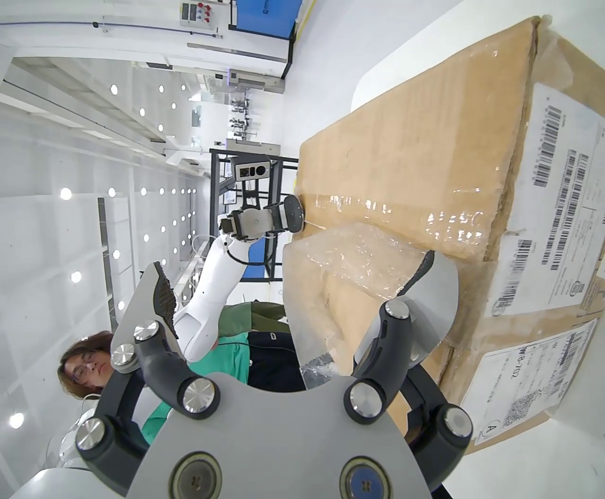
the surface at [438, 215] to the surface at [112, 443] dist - 5.8 in
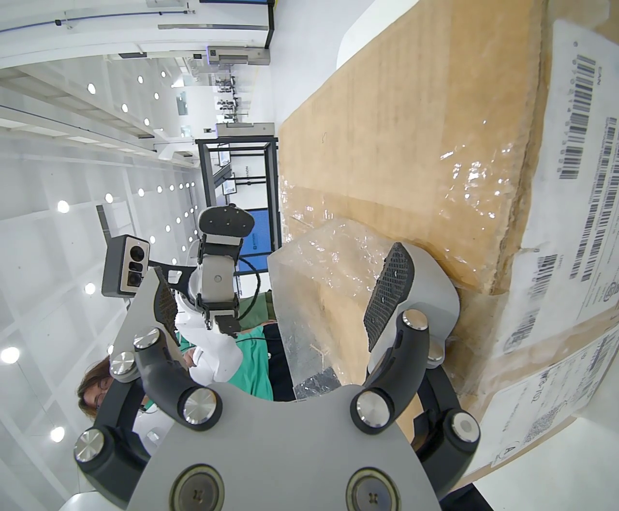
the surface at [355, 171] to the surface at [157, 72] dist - 248.6 in
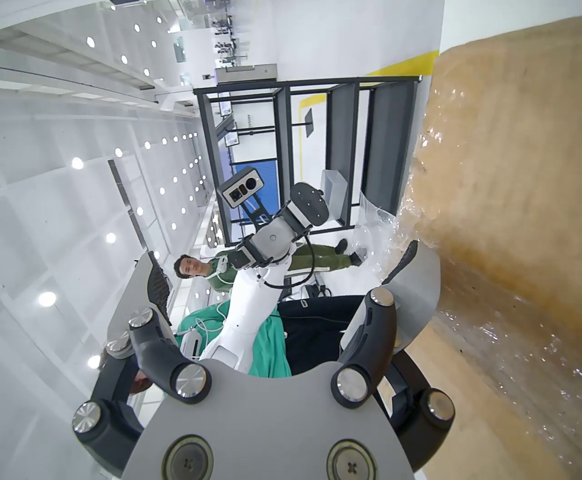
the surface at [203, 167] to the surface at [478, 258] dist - 260.9 in
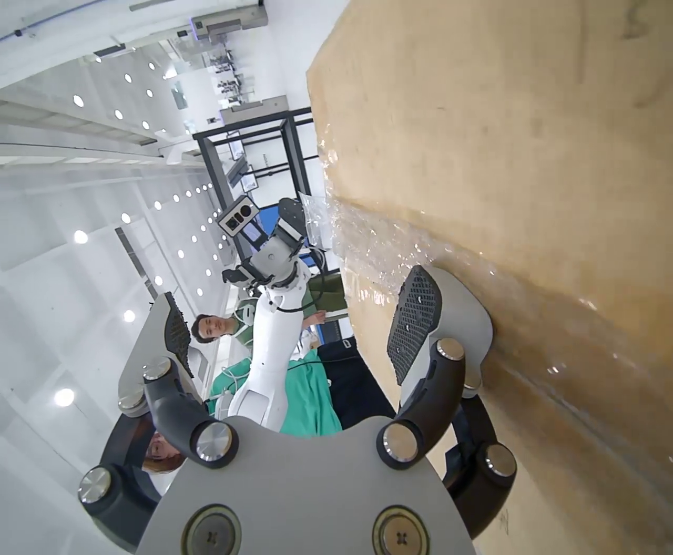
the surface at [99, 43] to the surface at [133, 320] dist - 144.3 in
